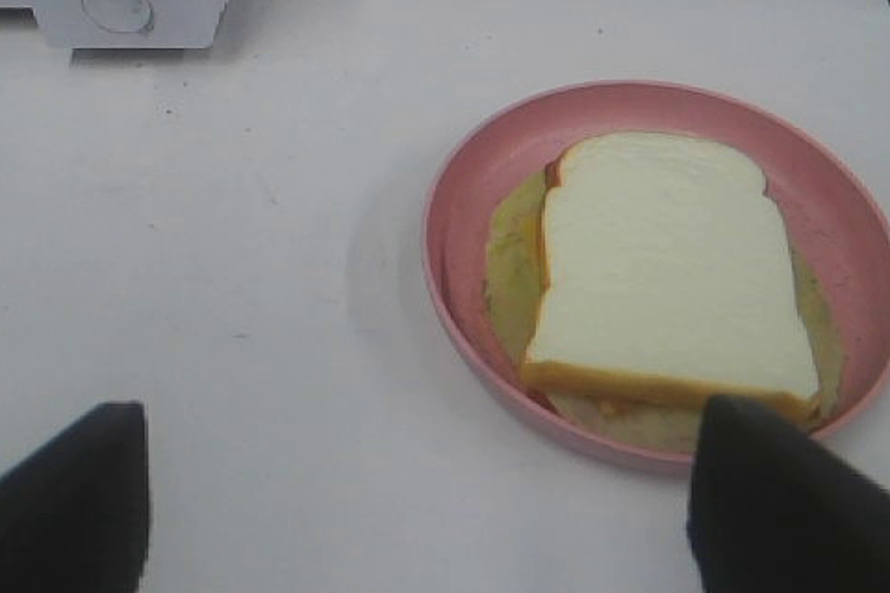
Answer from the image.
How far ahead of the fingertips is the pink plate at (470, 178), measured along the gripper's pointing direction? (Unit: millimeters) The remaining forward travel before the fingers are even with the pink plate at (470, 178) is 326 mm.
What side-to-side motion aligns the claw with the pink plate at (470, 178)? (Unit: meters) The sideways correction needed to align the end effector with the pink plate at (470, 178) is 0.031 m to the right.
